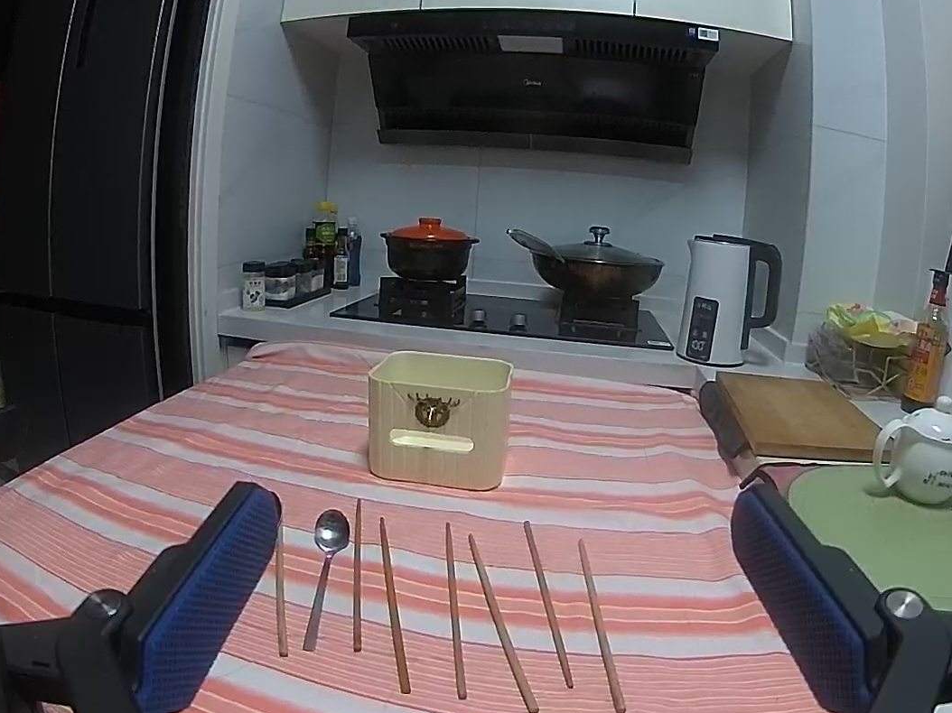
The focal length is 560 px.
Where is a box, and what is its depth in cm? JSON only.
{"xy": [440, 433], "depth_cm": 62.4}
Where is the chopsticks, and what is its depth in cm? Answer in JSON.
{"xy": [499, 622], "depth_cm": 40.7}
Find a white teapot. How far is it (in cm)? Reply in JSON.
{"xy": [928, 455], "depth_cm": 42.6}
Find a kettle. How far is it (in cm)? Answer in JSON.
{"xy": [723, 296], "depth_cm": 100.2}
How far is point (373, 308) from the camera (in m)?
1.31
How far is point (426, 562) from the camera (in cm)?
48.3
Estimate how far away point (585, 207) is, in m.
1.61
